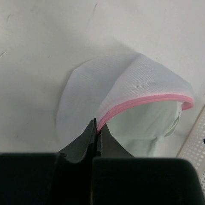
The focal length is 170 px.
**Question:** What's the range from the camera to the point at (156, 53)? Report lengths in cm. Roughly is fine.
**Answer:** 33 centimeters

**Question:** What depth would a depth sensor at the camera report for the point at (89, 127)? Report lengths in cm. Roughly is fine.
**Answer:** 12 centimeters

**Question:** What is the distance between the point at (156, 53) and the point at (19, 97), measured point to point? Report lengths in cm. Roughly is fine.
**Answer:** 26 centimeters

